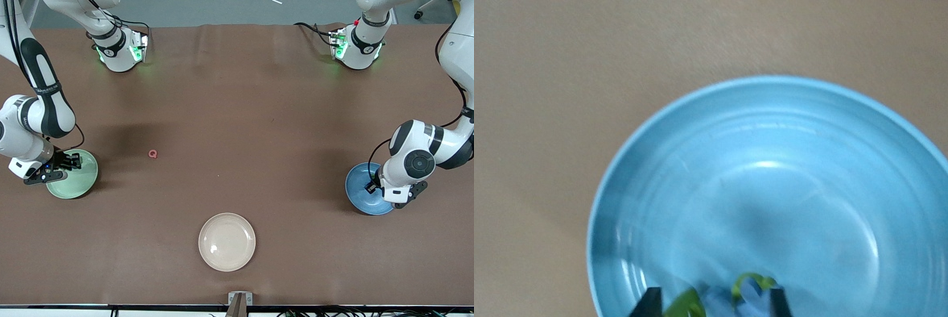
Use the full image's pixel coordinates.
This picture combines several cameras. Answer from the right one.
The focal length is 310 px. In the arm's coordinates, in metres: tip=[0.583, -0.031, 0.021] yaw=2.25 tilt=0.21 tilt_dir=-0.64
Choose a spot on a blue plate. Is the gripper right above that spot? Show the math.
Blue plate: pixel (795, 178)
Spot straight below the gripper: (721, 301)
Error right in the picture ~ 0.042 m
Error up in the picture ~ 0.071 m
Picture right, in the arm's axes = (cos(yaw), sin(yaw)) = (cos(2.25), sin(2.25)) = (-0.628, 0.778)
Picture up, in the arm's axes = (-sin(yaw), cos(yaw)) = (-0.778, -0.628)
Move = error right * picture right + error up * picture up = 0.042 * (-0.628, 0.778) + 0.071 * (-0.778, -0.628) = (-0.082, -0.012) m
New position = tip + move = (0.583, -0.031) + (-0.082, -0.012) = (0.501, -0.043) m
Length of the move = sqrt((-0.082)**2 + (-0.012)**2) = 0.083 m
Lined up (within 0.02 m)? 0.083 >= 0.02, so no
